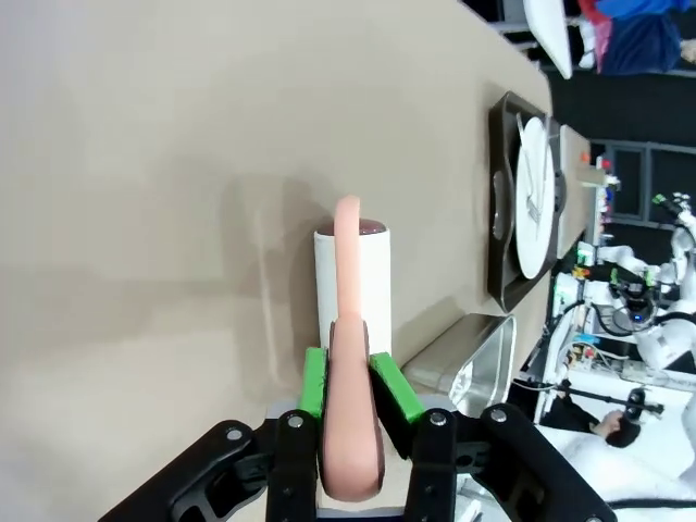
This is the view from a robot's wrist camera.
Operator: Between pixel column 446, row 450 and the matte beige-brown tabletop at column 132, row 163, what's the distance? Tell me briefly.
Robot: Roughly 158 millimeters.
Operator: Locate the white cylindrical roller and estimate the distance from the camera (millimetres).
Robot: column 375, row 288, 216 millimeters
